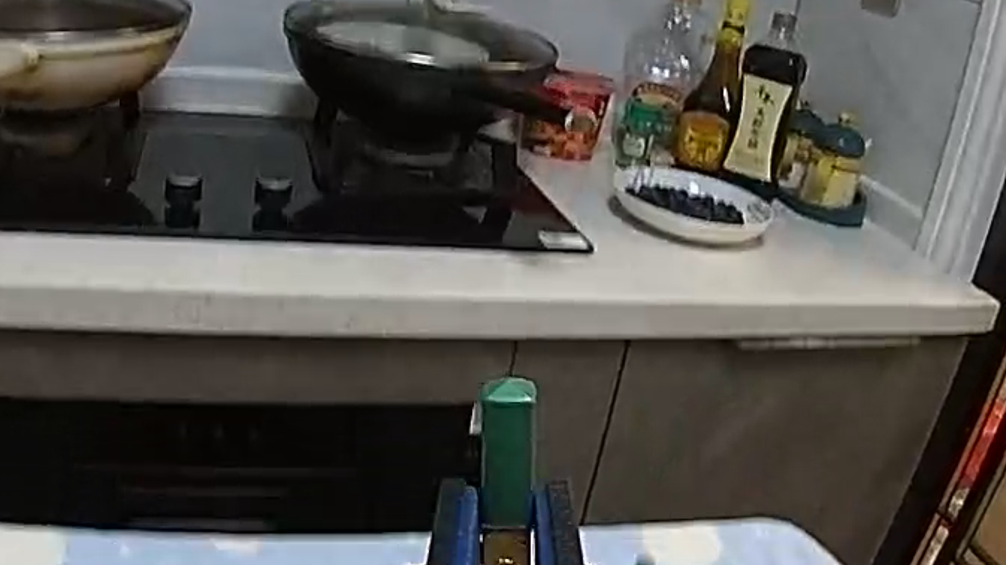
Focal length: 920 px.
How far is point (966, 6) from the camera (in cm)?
109.9
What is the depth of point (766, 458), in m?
1.06
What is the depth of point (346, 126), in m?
1.06
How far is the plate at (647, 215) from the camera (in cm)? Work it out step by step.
Real size ≈ 19.1 cm
Edges: (615, 187), (767, 227)
Size in pixels = √((767 − 615)² + (227 − 187)²) = 157 px
Depth = focal length × real size / size in pixels = 920 × 19.1 / 157 = 111.9 cm
